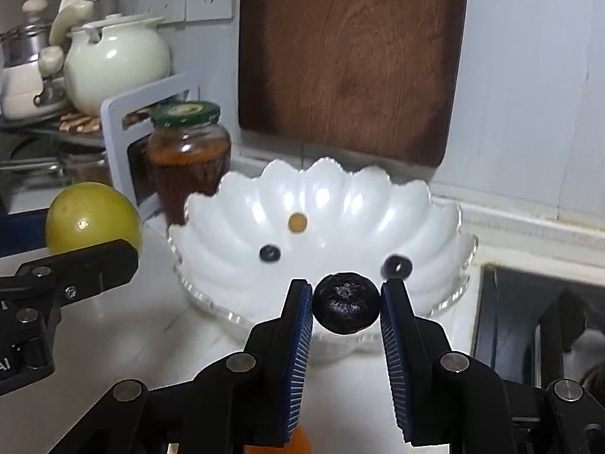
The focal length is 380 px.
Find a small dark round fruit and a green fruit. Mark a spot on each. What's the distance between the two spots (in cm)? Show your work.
Small dark round fruit: pixel (344, 302), depth: about 11.8 cm
Green fruit: pixel (92, 218), depth: about 13.2 cm
Gap across the image: about 10.6 cm
Depth gap = 13.2 - 11.8 = 1.4 cm
Distance = sqrt(gap across the image^2 + depth gap^2) = sqrt(10.6^2 + 1.4^2) = 10.7 cm
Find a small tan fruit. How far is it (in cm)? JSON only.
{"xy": [297, 221], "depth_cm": 44.4}
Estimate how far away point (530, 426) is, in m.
0.06
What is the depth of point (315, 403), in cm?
25.2
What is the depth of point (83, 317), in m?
0.29
